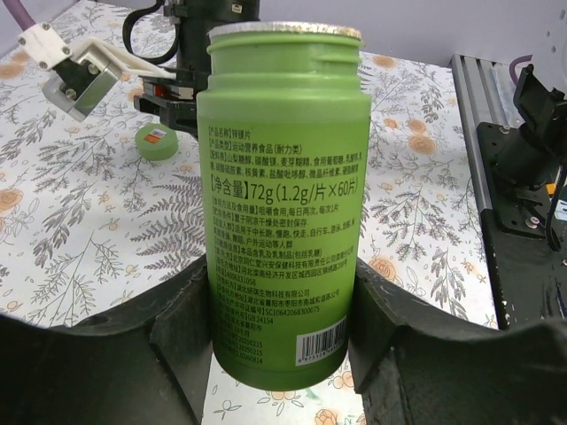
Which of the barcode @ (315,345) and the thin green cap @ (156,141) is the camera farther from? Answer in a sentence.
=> Between the barcode @ (315,345) and the thin green cap @ (156,141), the more distant from the lens is the thin green cap.
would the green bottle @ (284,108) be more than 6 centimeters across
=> No
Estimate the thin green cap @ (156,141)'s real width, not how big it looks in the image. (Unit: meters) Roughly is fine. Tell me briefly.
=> Width-wise, the thin green cap @ (156,141) comes in at 0.05 meters.
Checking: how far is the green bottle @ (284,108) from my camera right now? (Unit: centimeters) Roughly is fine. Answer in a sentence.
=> In camera coordinates, the green bottle @ (284,108) has a depth of 8 centimeters.
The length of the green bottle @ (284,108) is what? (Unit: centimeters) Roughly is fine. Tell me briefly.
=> Lengthwise, the green bottle @ (284,108) comes in at around 10 centimeters.
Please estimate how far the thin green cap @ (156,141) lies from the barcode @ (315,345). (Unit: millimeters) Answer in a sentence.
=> The distance of the thin green cap @ (156,141) from the barcode @ (315,345) is about 377 millimeters.
